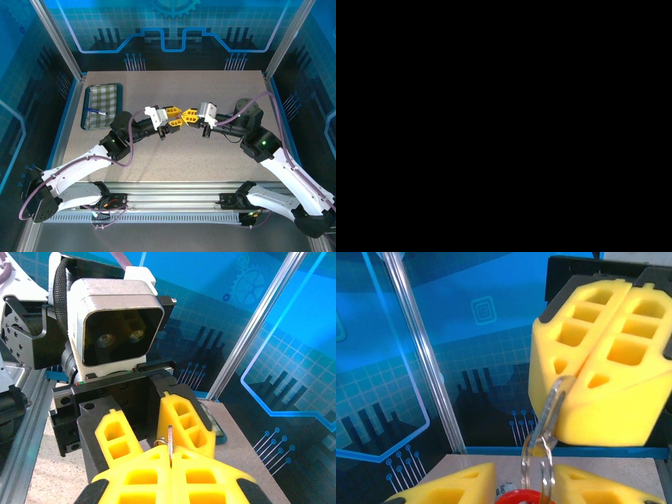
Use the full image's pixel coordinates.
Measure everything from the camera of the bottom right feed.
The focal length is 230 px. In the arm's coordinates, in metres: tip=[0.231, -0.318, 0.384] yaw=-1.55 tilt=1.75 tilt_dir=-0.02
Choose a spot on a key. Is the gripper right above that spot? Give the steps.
Key: at (551, 410)
Spot straight below the gripper: (527, 492)
Gap right in the picture ≈ 0.016 m
Gap up in the picture ≈ -0.021 m (as if seen from straight overhead; perspective puts the point's pixel above the landing spot)
Picture right, in the arm's axes = (cos(yaw), sin(yaw)) = (cos(-1.55), sin(-1.55)) = (0.021, -1.000)
Picture up, in the arm's axes = (-sin(yaw), cos(yaw)) = (1.000, 0.021)
Move = gap right × picture right + gap up × picture up = 0.016 × (0.021, -1.000) + (-0.021) × (1.000, 0.021) = (-0.021, -0.016) m
Goal = tip + move = (0.231, -0.318) + (-0.021, -0.016) = (0.210, -0.334) m
Length of the move = √((-0.021)² + (-0.016)²) = 0.026 m
Lined up (within 0.02 m)? 0.026 ≥ 0.02, so no
